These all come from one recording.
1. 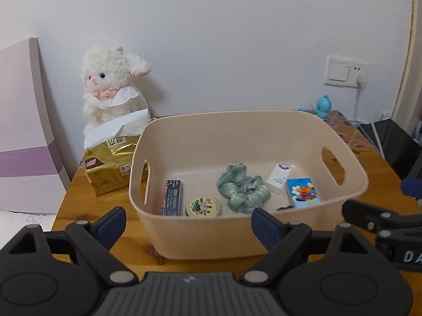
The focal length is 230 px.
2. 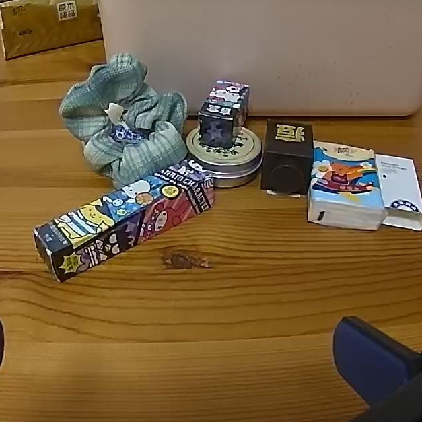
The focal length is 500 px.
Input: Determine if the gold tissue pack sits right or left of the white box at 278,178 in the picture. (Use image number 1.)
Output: Left
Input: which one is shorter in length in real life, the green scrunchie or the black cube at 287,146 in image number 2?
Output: The black cube
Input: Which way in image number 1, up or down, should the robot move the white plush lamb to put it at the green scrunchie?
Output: Down
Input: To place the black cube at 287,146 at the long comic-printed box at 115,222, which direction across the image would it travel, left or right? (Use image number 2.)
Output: Left
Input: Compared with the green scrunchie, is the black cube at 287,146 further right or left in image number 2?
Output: Right
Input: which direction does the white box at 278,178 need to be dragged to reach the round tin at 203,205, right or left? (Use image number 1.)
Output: Left
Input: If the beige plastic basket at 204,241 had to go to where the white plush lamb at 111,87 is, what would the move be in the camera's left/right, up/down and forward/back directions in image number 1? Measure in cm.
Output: Left by 18.6 cm / up by 24.1 cm / forward by 21.4 cm
